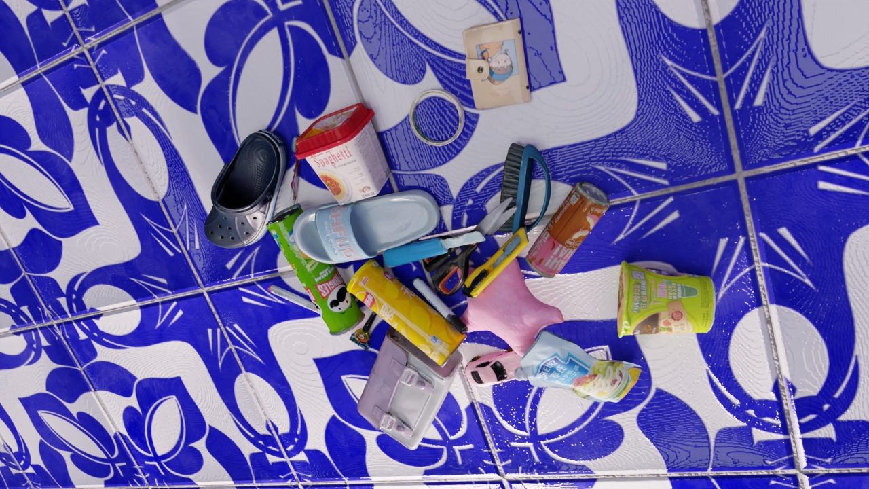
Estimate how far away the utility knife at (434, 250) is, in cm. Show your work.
Opposite edges: (383, 259), (482, 234)
Physical size across the line of sight ≈ 16.5 cm
Size in pixels = √((482 − 383)² + (259 − 234)²) = 102 px
Focal length ≈ 620 px
Depth = focal length × physical size / size in pixels = 620 × 16.5 / 102 = 100.3 cm
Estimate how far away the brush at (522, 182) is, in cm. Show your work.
Opposite edges: (519, 144), (513, 232)
Physical size across the line of sight ≈ 13.1 cm
Size in pixels = √((519 − 513)² + (232 − 144)²) = 88 px
Depth = focal length × physical size / size in pixels = 620 × 13.1 / 88 = 92.3 cm
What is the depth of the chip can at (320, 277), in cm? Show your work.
Opposite edges: (280, 211), (350, 330)
Physical size across the line of sight ≈ 24.3 cm
Size in pixels = √((350 − 280)² + (330 − 211)²) = 138 px
Depth = focal length × physical size / size in pixels = 620 × 24.3 / 138 = 109.2 cm
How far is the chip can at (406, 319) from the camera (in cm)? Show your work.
Opposite edges: (356, 271), (453, 351)
Physical size across the line of sight ≈ 21.5 cm
Size in pixels = √((453 − 356)² + (351 − 271)²) = 126 px
Depth = focal length × physical size / size in pixels = 620 × 21.5 / 126 = 105.8 cm
